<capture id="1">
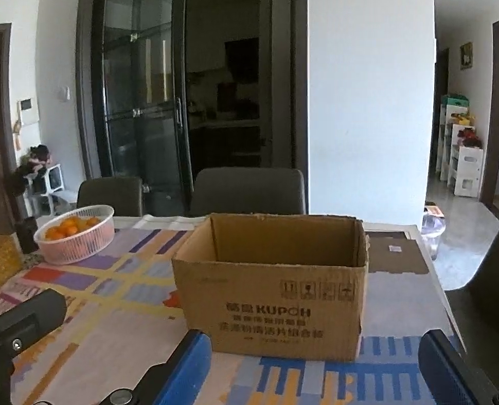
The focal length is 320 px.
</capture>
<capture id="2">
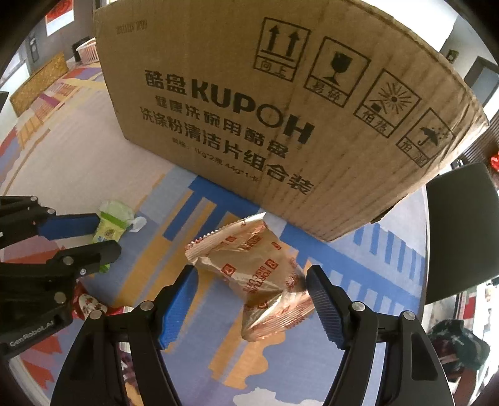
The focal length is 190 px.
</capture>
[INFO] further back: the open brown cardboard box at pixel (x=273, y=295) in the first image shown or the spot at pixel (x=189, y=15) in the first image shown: the spot at pixel (x=189, y=15) in the first image shown
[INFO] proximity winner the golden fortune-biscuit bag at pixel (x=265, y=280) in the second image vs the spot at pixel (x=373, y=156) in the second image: the spot at pixel (x=373, y=156) in the second image
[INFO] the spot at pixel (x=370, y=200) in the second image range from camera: 0.09 m
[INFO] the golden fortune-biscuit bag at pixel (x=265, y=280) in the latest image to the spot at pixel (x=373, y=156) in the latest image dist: 0.08 m
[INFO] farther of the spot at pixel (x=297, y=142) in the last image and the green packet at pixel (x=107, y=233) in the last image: the green packet at pixel (x=107, y=233) in the last image
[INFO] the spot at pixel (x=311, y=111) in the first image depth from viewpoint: 1.45 m
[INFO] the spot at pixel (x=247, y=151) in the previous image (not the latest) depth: 3.75 m
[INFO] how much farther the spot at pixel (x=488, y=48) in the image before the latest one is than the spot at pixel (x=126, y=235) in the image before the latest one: 1.61 m
